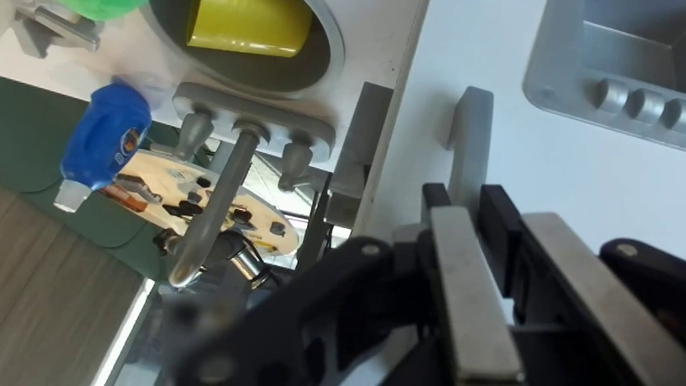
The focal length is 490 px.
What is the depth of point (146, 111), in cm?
49.1
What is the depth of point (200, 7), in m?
0.340
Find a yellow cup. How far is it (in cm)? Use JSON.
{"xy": [249, 7], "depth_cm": 34.8}
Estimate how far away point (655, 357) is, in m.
0.076
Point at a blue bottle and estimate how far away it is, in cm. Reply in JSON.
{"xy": [106, 136], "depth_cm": 46.3}
